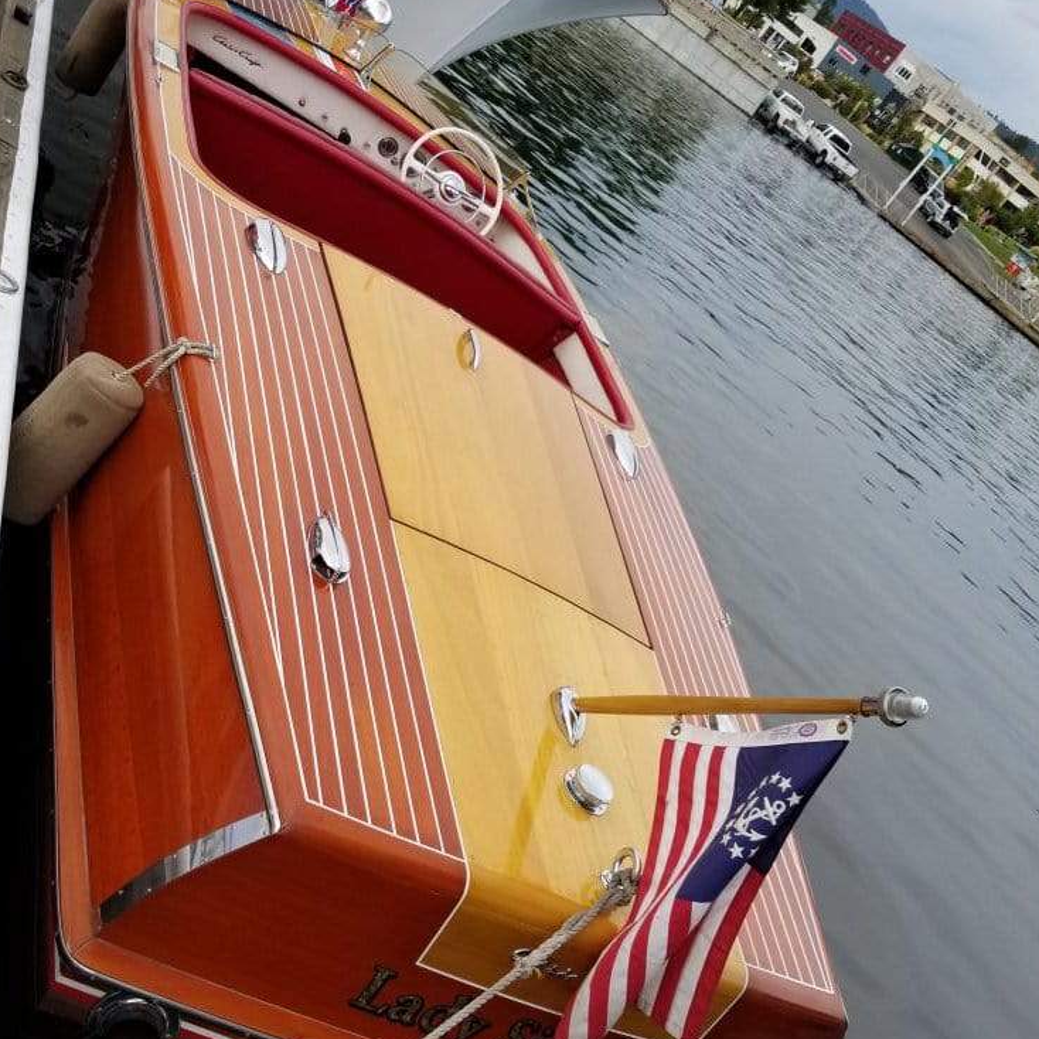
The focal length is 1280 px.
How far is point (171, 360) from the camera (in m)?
3.71
